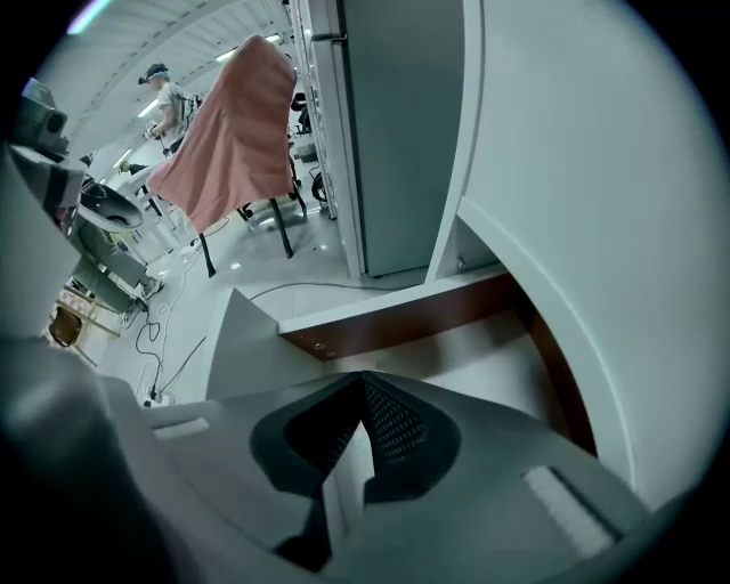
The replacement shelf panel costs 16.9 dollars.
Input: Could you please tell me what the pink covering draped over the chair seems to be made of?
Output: Fabric or cloth
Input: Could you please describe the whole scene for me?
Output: The view is through a round, wide-angle lens, with a grey gripper with dark jaws at the bottom and white furniture panels with brown edges just beyond it. Behind them is a bright indoor space with a shiny pale floor, loose cables, a tall grey-fronted cabinet or appliance and something draped in pink cloth. A person wearing headgear stands in the background.
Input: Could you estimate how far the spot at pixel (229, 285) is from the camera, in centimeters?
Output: 76 centimetres
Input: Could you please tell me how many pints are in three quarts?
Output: Six pints
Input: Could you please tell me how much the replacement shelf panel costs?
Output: The replacement shelf panel costs 16.9 dollars.
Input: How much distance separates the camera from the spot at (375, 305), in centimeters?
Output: 14 centimetres
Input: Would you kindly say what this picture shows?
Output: A gripper's wide-angle view shows white furniture panels up close, with a pink-draped object on dark legs and a person in the room beyond.
